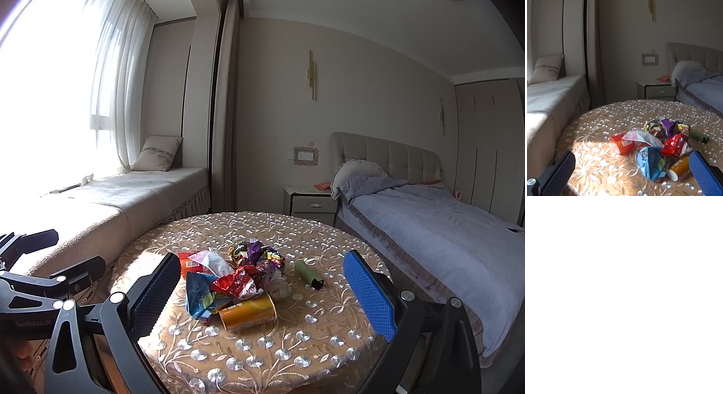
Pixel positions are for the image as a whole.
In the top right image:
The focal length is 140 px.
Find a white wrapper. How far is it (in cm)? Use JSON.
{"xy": [642, 136], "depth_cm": 40.5}
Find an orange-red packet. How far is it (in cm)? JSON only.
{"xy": [621, 144], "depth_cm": 41.1}
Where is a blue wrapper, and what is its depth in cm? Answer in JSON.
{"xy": [651, 164], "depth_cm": 30.8}
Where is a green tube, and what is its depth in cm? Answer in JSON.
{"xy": [698, 135], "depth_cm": 46.1}
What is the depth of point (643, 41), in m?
1.913
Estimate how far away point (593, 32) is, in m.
1.332
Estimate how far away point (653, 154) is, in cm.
31.1
